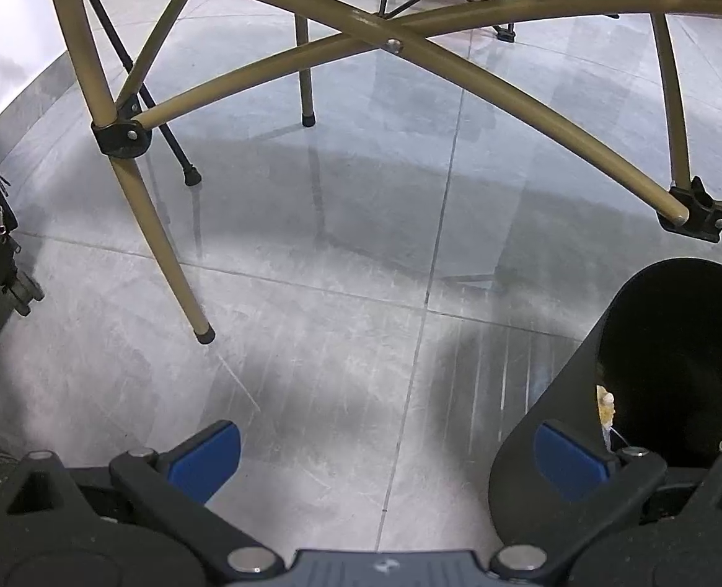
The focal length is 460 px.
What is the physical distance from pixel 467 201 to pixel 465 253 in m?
0.098

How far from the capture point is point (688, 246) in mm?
619

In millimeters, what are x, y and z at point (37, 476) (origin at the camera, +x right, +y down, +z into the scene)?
(-69, 37, 75)

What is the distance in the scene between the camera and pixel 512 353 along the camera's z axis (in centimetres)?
52.4

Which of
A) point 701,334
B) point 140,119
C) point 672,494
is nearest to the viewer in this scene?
point 672,494

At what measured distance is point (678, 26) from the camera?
1.236 meters

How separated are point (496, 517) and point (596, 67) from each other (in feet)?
3.398

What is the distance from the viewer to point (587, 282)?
1.899 ft

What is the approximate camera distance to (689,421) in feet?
1.124

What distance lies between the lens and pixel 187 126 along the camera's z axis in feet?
2.547

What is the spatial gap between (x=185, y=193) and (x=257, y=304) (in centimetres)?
25.2

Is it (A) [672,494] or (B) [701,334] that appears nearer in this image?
(A) [672,494]

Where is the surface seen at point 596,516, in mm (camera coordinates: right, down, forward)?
(40, 38, 66)

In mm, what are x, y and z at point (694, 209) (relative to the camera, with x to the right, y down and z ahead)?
(204, -54, 228)

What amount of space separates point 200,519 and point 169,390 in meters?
0.483

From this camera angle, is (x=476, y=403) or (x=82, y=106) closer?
(x=476, y=403)

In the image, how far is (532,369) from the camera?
51.2 centimetres

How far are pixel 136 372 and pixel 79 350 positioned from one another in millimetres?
102

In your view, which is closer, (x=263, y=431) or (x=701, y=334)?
(x=701, y=334)

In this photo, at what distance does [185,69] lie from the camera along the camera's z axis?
902mm

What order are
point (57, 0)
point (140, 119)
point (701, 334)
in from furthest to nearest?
point (701, 334)
point (140, 119)
point (57, 0)

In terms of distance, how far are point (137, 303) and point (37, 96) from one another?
0.725 meters

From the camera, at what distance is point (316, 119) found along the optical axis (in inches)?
30.29
